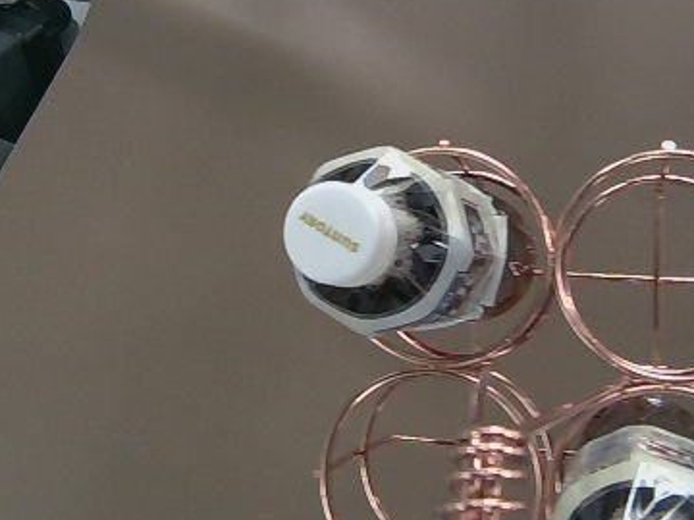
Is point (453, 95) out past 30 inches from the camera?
No
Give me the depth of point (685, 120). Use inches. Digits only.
22
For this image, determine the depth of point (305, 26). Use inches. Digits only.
24
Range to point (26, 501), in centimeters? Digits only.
59
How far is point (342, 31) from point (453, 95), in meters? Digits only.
0.09
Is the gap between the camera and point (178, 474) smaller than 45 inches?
Yes
